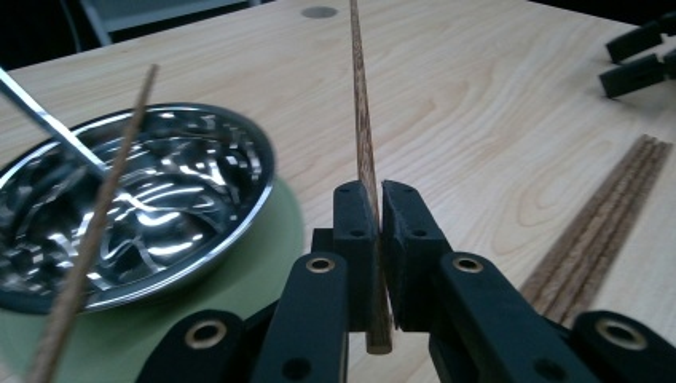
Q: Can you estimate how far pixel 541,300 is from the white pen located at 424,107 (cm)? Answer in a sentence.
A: No white pen in view, so I can't say.
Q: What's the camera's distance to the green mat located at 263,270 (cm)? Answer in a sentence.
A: Seen from the camera, the green mat located at 263,270 lies at a depth of 22.4 centimeters.
